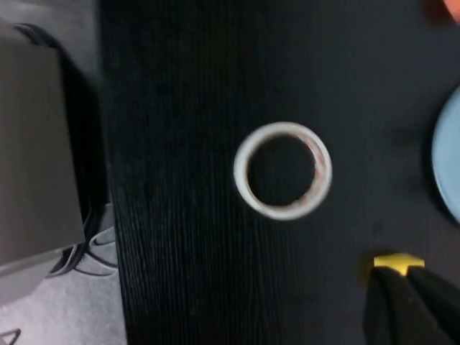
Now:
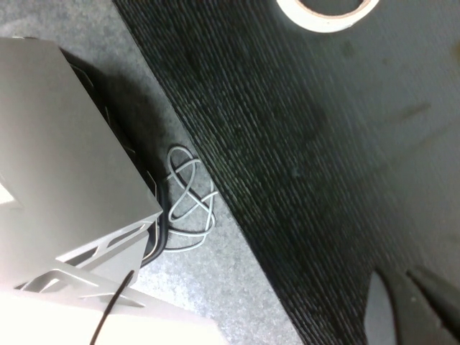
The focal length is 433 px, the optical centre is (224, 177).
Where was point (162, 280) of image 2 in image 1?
[58, 297]
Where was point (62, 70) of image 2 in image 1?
[51, 77]
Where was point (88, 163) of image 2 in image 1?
[35, 178]
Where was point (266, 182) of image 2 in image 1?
[166, 310]
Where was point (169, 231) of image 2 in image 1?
[85, 255]
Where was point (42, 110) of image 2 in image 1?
[14, 115]
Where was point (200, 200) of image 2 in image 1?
hidden
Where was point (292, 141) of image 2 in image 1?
[200, 285]
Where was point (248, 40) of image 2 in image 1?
[199, 193]
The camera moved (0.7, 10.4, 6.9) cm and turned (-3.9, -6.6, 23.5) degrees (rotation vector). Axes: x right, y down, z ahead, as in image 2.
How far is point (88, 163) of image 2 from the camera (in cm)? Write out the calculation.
Same point in image 1: (35, 178)
Lens distortion: small
Without the rotation = (35, 178) rotated by (3.9, 6.6, -23.5) degrees = (100, 212)
Disparity in y = 212 - 163 = 49 px
Pixels from centre = 212 - 177 = 35 px
Depth = (focal length * move down - pixels from centre * move ahead) / disparity = (433 * 10.4 - 35 * 6.9) / 49 = (4503.2 - 241.5) / 49 = 4261.7 / 49 = 87.0 cm
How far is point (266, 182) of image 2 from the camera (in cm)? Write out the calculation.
Same point in image 1: (166, 310)
Lens distortion: small
Without the rotation = (166, 310) rotated by (3.9, 6.6, -23.5) degrees = (266, 281)
Disparity in y = 281 - 182 = 99 px
Pixels from centre = 281 - 177 = 104 px
Depth = (focal length * move down - pixels from centre * move ahead) / disparity = (433 * 10.4 - 104 * 6.9) / 99 = (4503.2 - 717.6) / 99 = 3785.6 / 99 = 38.2 cm
